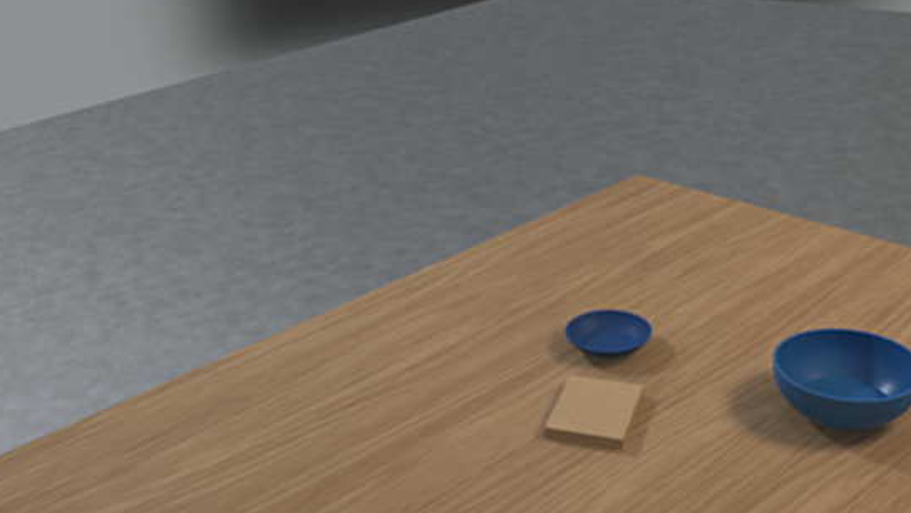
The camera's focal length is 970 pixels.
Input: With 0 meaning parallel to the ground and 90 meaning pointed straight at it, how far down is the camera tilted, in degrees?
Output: 25 degrees
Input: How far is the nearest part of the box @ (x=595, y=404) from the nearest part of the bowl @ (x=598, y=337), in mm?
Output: 36 mm
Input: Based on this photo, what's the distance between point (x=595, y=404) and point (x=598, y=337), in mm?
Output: 135 mm
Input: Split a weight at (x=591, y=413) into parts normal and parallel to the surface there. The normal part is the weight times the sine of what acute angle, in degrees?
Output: 90 degrees
